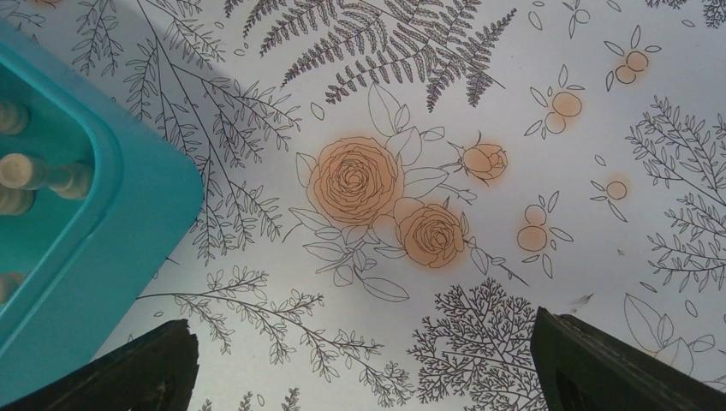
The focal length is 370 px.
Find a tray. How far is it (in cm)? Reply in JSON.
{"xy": [128, 188], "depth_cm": 11.3}
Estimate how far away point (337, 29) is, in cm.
16.8
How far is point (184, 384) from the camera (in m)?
0.091
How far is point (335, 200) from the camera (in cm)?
16.1
